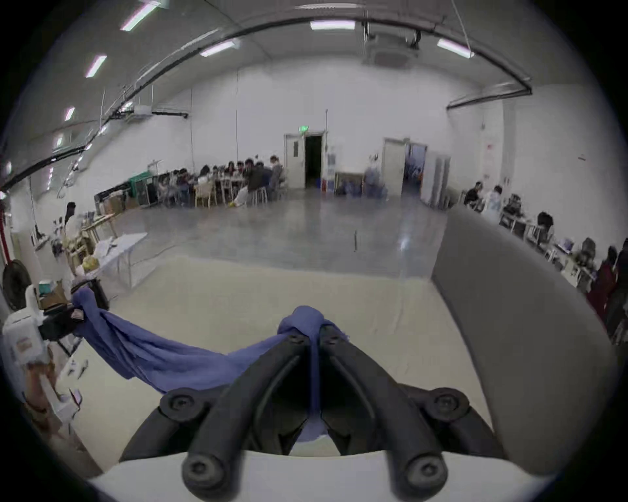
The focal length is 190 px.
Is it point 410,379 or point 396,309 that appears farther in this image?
point 396,309

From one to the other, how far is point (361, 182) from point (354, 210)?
198.2 centimetres

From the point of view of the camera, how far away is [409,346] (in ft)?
2.139

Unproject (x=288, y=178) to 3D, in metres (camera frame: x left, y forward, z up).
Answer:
(0.945, 6.684, 2.775)

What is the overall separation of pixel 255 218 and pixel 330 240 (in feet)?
5.910

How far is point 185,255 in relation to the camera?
91.25 inches

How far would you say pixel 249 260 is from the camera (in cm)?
222.5

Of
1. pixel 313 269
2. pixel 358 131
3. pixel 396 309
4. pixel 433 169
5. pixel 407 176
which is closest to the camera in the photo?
pixel 396 309

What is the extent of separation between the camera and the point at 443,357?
57.2 centimetres

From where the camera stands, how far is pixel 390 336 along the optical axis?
710mm

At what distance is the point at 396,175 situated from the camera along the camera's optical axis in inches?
238.47

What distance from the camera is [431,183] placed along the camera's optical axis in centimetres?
516.0

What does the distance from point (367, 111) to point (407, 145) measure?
1.923m

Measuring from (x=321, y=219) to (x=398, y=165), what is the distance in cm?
432.8

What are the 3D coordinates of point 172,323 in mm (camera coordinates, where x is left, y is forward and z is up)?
(700, 707, -358)

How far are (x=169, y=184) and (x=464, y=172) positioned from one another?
1068.4 centimetres

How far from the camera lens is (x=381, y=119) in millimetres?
5149

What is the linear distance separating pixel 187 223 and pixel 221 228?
1.203 m

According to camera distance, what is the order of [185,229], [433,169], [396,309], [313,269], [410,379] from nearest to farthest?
1. [410,379]
2. [396,309]
3. [313,269]
4. [185,229]
5. [433,169]

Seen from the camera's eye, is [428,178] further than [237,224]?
Yes

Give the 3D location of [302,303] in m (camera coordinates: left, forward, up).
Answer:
(0.056, 0.904, -0.259)

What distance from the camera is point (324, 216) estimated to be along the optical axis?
4.002 metres

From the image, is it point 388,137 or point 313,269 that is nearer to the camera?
point 313,269
